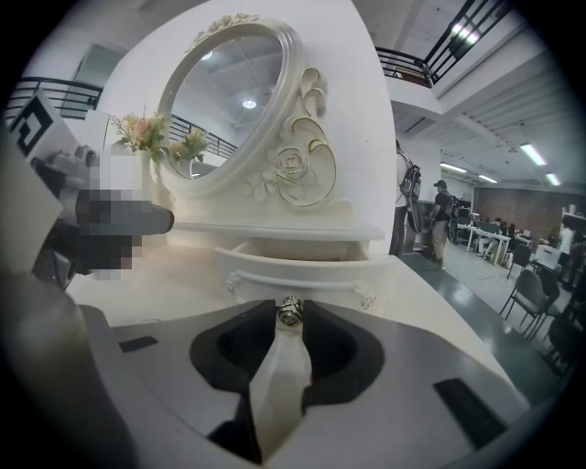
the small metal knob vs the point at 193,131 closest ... small metal knob
